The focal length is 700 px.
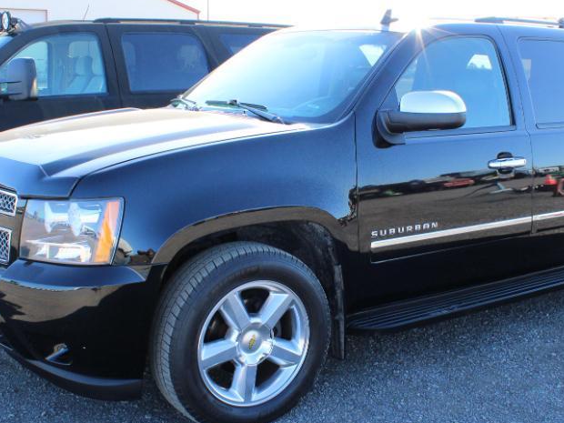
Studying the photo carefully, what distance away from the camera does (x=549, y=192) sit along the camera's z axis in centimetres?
394

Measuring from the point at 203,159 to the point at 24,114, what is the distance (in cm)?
311

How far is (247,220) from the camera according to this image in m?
2.98

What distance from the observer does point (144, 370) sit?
293 centimetres

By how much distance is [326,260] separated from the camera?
332cm

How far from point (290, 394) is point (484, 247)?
135cm

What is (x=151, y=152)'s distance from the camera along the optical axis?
2.90 m

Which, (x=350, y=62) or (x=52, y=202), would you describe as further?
(x=350, y=62)

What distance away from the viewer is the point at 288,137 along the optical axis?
314 centimetres

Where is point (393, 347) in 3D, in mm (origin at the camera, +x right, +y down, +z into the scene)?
(645, 789, 4022)

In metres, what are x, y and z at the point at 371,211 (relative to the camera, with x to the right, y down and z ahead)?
(0.42, 0.00, 3.29)

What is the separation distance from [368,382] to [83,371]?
4.77 ft

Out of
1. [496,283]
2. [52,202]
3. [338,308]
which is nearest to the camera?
[52,202]

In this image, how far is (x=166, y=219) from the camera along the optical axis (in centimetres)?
279

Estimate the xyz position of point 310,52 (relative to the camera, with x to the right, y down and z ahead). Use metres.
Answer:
(0.16, -0.89, 3.96)

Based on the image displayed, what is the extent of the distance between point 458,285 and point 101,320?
196cm

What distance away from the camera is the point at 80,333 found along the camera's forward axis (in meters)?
2.75

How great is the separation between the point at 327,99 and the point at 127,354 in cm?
155

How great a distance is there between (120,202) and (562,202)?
2.58 metres

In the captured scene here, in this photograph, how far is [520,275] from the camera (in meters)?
4.08

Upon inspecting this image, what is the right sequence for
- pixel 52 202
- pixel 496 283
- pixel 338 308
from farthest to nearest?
pixel 496 283 → pixel 338 308 → pixel 52 202

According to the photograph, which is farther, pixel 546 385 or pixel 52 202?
pixel 546 385

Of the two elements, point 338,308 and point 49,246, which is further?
point 338,308
